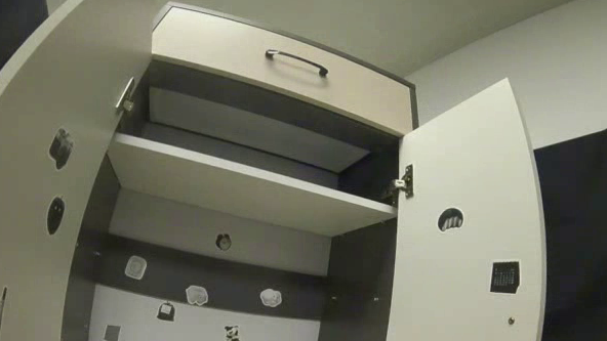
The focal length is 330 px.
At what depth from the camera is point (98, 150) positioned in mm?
324

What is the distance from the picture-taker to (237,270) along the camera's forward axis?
66.8 centimetres

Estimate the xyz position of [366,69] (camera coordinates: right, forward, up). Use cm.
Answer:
(12.2, 60.7, 22.7)

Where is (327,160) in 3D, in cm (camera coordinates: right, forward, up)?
(5.5, 74.5, 2.7)

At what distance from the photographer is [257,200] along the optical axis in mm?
558

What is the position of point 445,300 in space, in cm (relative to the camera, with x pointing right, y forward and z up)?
(18.0, 35.2, -17.9)

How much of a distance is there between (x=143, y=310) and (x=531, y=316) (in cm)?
66.6

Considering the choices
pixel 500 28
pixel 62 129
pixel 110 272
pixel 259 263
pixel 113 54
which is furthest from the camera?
pixel 500 28

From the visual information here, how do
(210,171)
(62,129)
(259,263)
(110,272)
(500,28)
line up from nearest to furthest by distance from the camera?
(62,129) → (210,171) → (110,272) → (259,263) → (500,28)

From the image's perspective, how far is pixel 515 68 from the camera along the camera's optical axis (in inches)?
56.84

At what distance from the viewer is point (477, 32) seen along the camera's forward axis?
5.590 ft

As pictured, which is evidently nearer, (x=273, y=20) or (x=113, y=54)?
(x=113, y=54)

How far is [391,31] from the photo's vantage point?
6.052 feet

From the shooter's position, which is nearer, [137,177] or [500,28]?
[137,177]

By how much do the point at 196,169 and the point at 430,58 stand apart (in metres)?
2.09

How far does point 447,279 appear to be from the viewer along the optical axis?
1.193 ft

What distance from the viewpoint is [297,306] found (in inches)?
27.00

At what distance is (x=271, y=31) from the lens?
55.3 cm

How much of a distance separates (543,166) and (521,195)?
3.479ft

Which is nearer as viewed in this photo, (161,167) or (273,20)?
(161,167)

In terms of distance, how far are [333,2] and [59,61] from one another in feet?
6.07

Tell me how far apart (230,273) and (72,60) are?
589 mm

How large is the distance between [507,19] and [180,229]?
6.996ft
